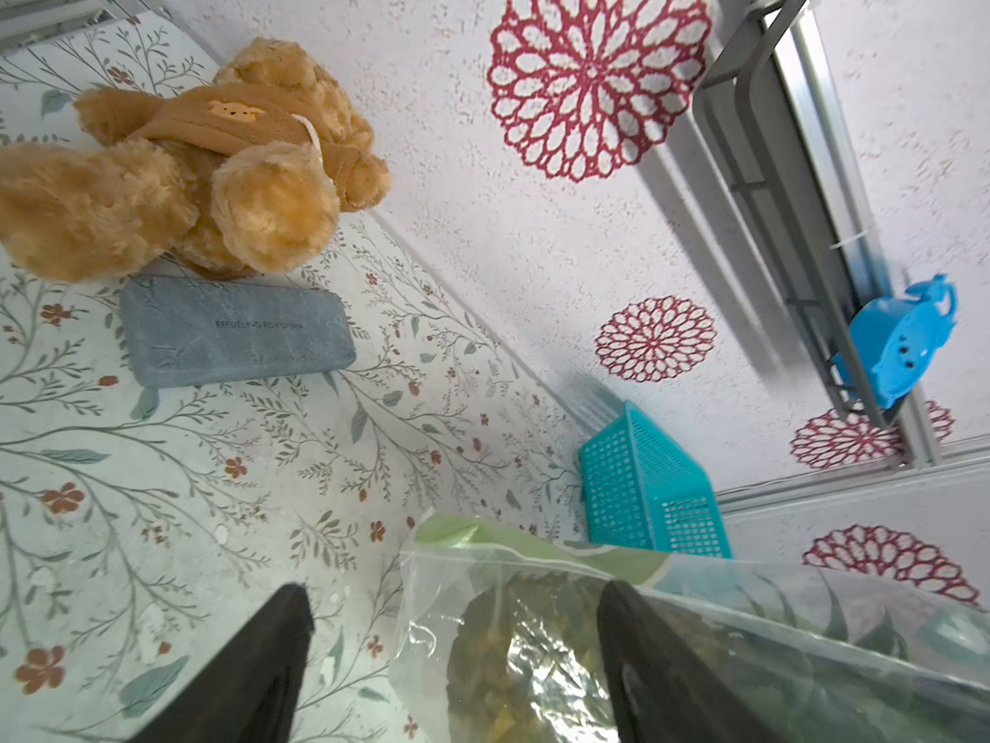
How much do the fingers need to go left or right to get in line with the teddy bear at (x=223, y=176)? I need it in mm. Return JSON. Positive means right.
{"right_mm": -123}
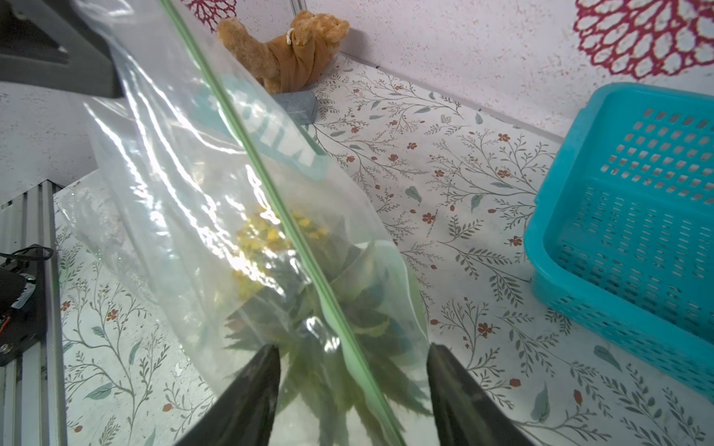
How much do the fingers need to go left or right to get in line with the basket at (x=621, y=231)? I need it in mm. Return JSON. Use signs: + is right.
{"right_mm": 318}
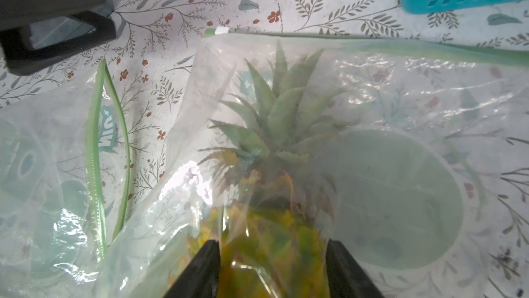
How much do the fingers need to go left or right to get in line with the green zip strip at (x=411, y=48)? I need it in mm. Return JSON. Positive means right.
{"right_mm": 127}
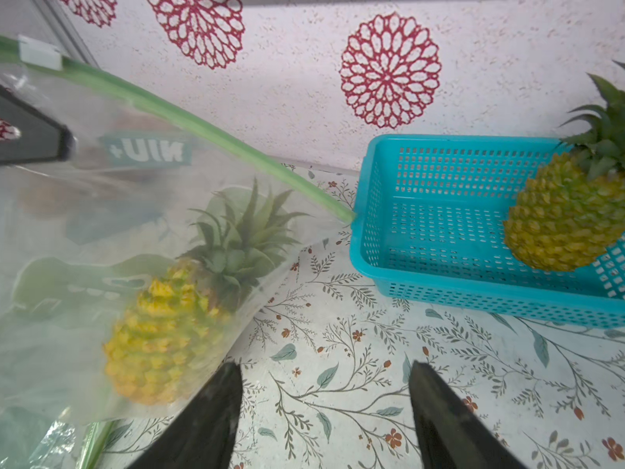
How much do the fingers need to go left or right to get in line with the pineapple at (x=577, y=206)? I need it in mm. Return JSON. Positive means right.
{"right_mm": 279}
